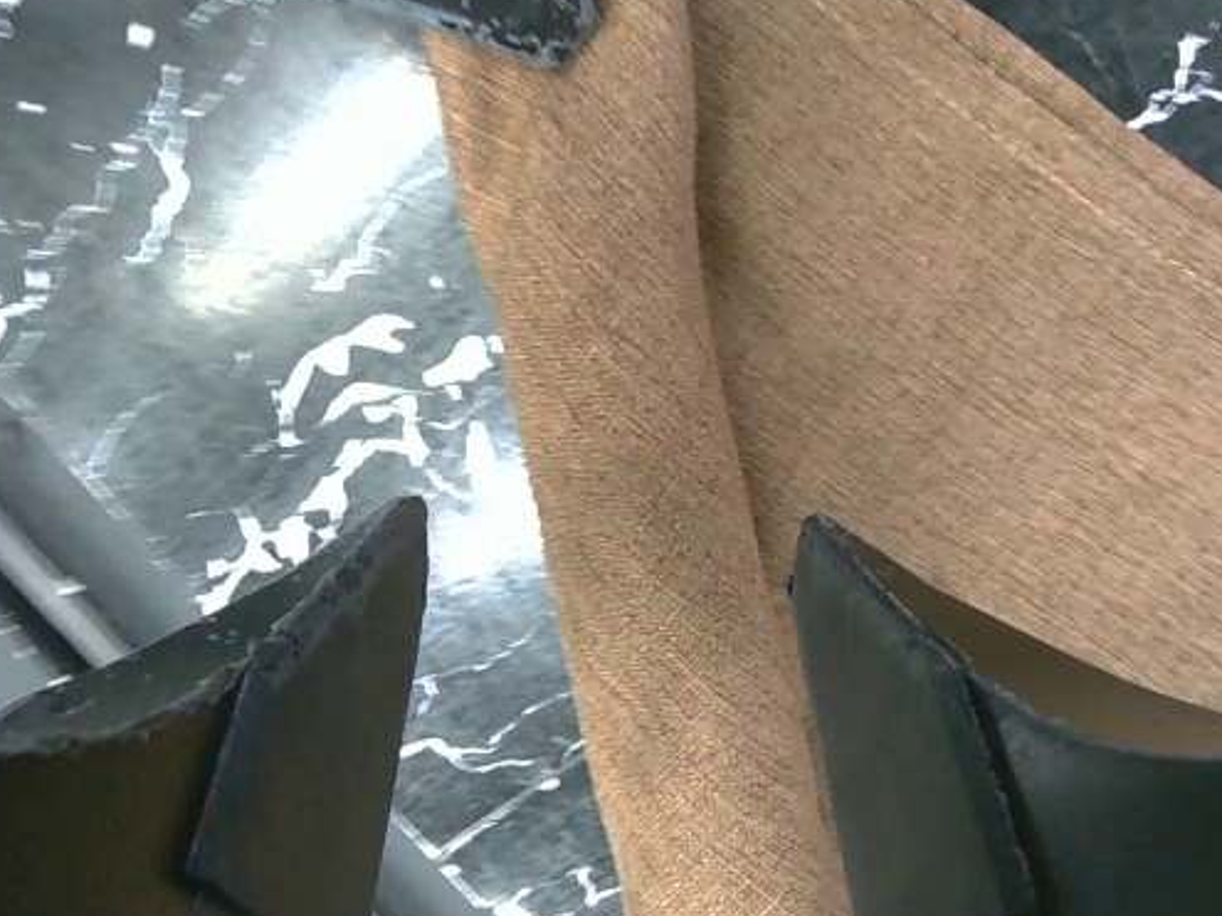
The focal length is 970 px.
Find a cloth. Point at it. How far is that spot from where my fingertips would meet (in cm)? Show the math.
Where the fingertips would meet: pixel (598, 534), depth ≈ 14.9 cm
Cloth: pixel (823, 255), depth ≈ 18.7 cm
Forward = object depth - fingertip depth = 18.7 - 14.9 = 3.8 cm
Right of the fingertips ≈ 4.3 cm
Down from the fingertips ≈ -4.9 cm
Distance = √(forward² + right² + down²) = √(3.8² + 4.3² + (-4.9)²) = 7.5 cm
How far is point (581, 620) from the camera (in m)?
0.177
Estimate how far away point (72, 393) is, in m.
0.216
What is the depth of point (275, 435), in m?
0.212
